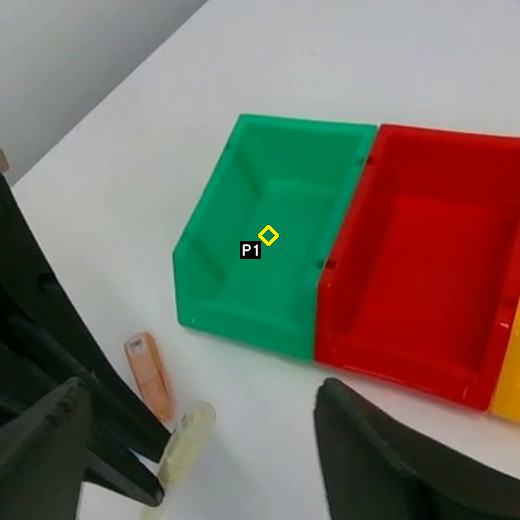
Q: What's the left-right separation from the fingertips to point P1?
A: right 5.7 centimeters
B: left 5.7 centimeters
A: A
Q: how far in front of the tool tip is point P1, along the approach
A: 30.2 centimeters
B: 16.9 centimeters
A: A
